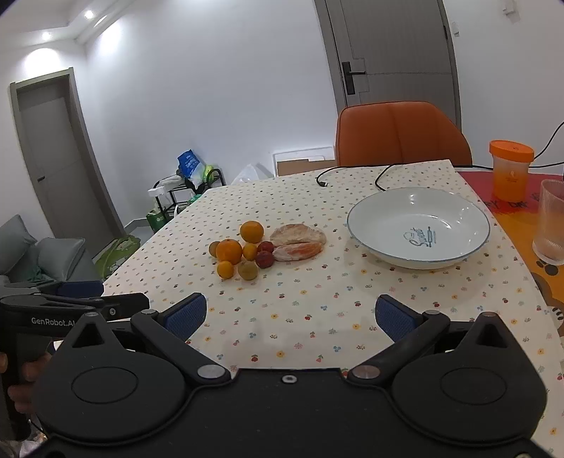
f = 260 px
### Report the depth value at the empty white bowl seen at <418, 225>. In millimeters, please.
370

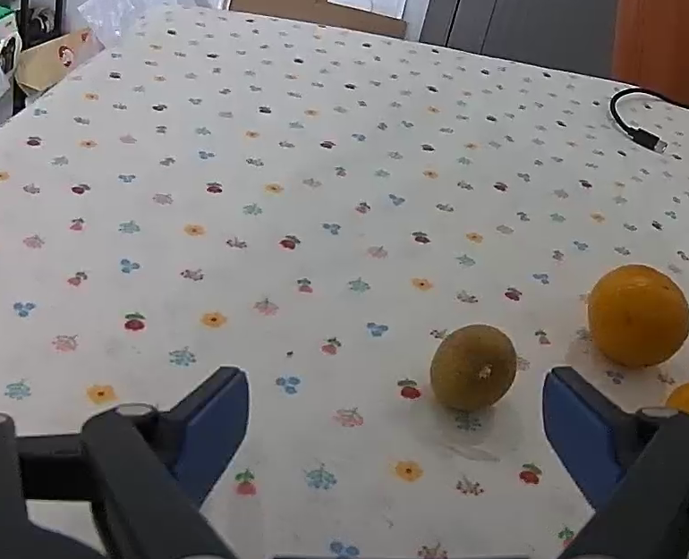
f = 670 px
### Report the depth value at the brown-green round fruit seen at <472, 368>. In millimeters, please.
192

